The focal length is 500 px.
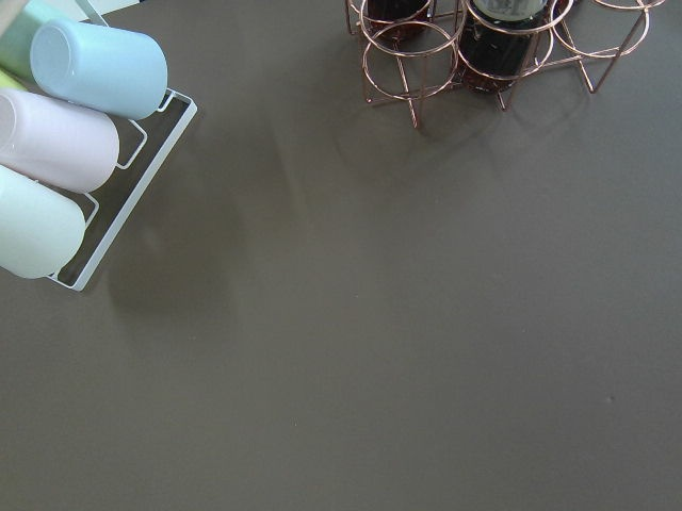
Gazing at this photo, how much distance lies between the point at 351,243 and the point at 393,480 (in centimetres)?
21.2

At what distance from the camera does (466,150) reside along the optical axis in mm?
491

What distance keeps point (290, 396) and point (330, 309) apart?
0.281 feet

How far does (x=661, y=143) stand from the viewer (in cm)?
47.4

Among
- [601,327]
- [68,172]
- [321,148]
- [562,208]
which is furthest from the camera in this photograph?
[321,148]

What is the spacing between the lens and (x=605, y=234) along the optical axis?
454 millimetres

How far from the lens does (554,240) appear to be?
457mm

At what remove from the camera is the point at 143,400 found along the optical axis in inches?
17.80

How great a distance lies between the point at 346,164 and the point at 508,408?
0.27 metres

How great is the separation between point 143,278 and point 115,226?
0.204 ft

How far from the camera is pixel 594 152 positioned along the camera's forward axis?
478mm

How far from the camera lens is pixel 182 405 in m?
0.45

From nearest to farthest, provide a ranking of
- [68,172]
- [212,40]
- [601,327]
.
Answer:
[68,172] → [601,327] → [212,40]

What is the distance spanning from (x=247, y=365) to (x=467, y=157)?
290mm

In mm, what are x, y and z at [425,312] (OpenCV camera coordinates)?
(76, 49, 450)

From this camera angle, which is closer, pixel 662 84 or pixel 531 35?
pixel 531 35

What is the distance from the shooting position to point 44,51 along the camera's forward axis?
0.39 metres

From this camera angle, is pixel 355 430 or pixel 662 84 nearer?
pixel 355 430

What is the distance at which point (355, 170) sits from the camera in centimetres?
49.6

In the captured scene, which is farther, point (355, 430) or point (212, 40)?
point (212, 40)

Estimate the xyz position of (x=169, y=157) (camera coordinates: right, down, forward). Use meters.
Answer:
(-0.180, -0.107, 0.521)

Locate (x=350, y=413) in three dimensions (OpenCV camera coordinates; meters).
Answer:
(0.007, 0.135, 0.432)

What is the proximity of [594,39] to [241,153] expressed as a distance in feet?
1.26
